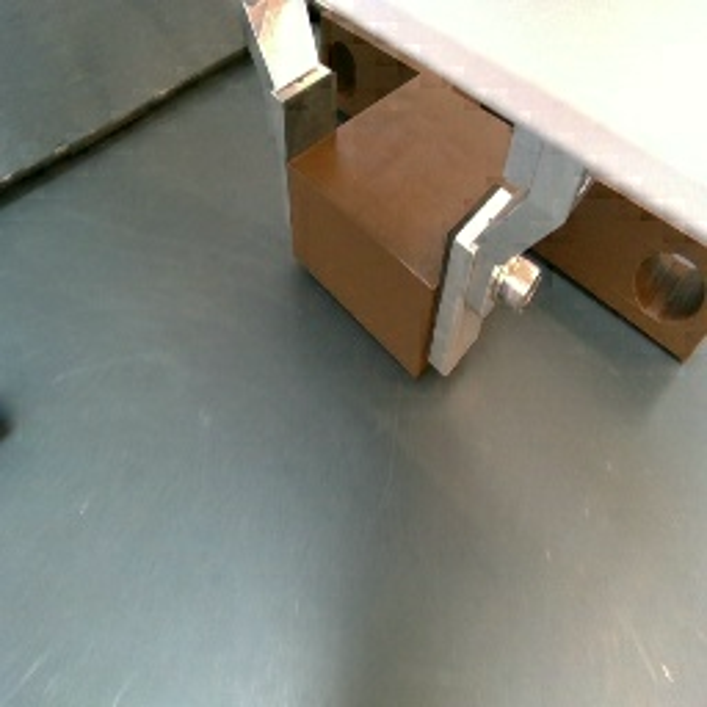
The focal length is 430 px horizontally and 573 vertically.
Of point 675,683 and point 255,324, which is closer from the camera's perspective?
point 675,683

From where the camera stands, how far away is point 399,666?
0.101 meters

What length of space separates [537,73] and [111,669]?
4.93 inches

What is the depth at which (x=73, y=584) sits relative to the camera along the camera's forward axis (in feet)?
0.357

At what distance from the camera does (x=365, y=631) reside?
105 millimetres

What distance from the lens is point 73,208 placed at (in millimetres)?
182

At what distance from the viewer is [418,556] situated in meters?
0.114

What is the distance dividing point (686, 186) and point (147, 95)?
0.225 m

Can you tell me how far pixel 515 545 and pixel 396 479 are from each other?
3.4 cm

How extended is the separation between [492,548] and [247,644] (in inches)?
2.57

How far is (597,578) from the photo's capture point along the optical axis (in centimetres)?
11.1

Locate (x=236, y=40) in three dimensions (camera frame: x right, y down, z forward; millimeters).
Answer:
(-61, -133, 239)

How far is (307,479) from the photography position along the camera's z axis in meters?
0.124

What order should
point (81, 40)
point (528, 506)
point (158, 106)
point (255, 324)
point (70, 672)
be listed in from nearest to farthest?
1. point (70, 672)
2. point (528, 506)
3. point (255, 324)
4. point (81, 40)
5. point (158, 106)

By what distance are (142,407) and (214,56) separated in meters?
0.165

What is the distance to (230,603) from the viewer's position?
10.7 cm

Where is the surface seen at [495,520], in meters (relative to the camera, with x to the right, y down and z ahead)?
(0.041, 0.034, 0.119)

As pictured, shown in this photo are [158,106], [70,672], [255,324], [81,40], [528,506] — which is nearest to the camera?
[70,672]

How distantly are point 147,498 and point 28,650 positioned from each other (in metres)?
0.035

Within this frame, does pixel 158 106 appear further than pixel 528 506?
Yes

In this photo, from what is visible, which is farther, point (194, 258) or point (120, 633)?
point (194, 258)

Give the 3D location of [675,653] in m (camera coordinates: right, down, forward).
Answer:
(0.079, 0.053, 0.103)

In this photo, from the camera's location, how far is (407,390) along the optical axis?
0.139m
